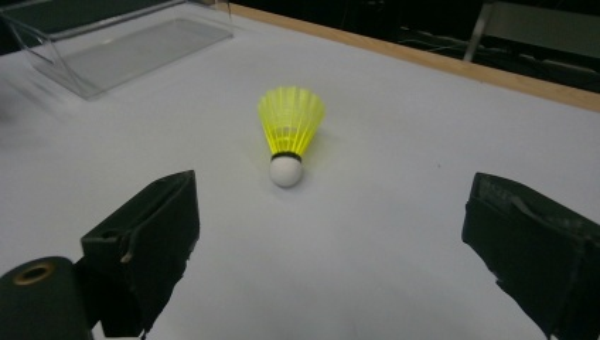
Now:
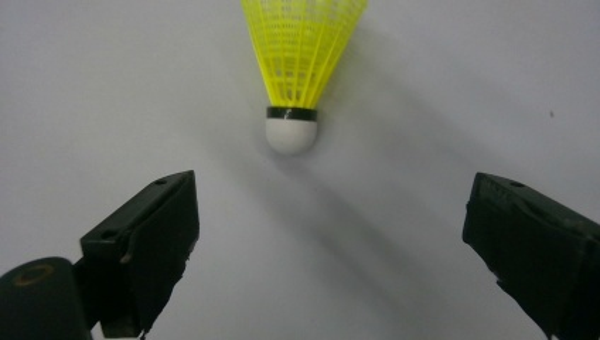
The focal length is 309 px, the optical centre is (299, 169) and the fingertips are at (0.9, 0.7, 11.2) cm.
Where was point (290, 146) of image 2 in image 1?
[286, 178]
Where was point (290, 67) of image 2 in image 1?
[286, 131]
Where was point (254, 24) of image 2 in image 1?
[266, 114]
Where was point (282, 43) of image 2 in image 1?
[282, 120]
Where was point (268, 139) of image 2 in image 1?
[271, 176]
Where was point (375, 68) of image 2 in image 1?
[334, 149]
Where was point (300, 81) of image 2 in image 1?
[292, 138]
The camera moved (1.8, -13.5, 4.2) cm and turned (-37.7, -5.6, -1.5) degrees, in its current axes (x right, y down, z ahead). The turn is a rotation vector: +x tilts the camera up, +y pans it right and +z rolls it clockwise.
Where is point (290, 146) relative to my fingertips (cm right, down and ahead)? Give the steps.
In image 1: (286, 178)
Lens distortion: small
Corrected for the turn = (286, 178) rotated by (37.7, 5.6, 1.5) degrees = (321, -56)
Shift in y = -56 - 146 = -202 px
Pixels from centre = -56 - 169 = -225 px
Depth = (focal length * move down - pixels from centre * move ahead) / shift = (309 * (-13.5) - (-225) * 4.2) / (-202) = (-4171.5 - (-945)) / (-202) = -3226.5 / (-202) = 16.0 cm
Right of the camera = (x - centre x) * depth / focal length = (290 - 299) * 16.0 / 309 = -0.5 cm
Down from the camera = (y - centre y) * depth / focal length = (146 - 169) * 16.0 / 309 = -1.2 cm
From the fingertips = (right, down, depth) - fingertips = (-0.5, -1.2, 16.0) - (0.9, 0.7, 11.2) = (-1.4, -1.9, 4.8) cm
Would closing now pinch that exact spot? no
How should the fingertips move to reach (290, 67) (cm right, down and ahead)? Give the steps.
In image 1: (286, 131)
Lens distortion: small
Corrected for the turn = (286, 131) rotated by (37.7, 5.6, 1.5) degrees = (323, -137)
Shift in y = -137 - 67 = -204 px
Pixels from centre = -137 - 169 = -306 px
Depth = (focal length * move down - pixels from centre * move ahead) / shift = (309 * (-13.5) - (-306) * 4.2) / (-204) = (-4171.5 - (-1285.2)) / (-204) = -2886.3 / (-204) = 14.1 cm
Right of the camera = (x - centre x) * depth / focal length = (290 - 299) * 14.1 / 309 = -0.4 cm
Down from the camera = (y - centre y) * depth / focal length = (67 - 169) * 14.1 / 309 = -4.7 cm
From the fingertips = (right, down, depth) - fingertips = (-0.4, -4.7, 14.1) - (0.9, 0.7, 11.2) = (-1.3, -5.4, 2.9) cm
Would closing now pinch that exact spot? no
